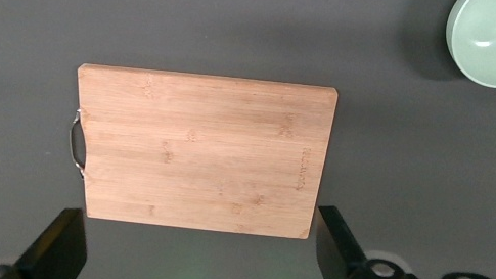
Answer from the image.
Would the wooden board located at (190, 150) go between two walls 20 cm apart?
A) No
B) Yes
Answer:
A
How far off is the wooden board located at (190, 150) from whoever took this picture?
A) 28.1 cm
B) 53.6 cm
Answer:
B
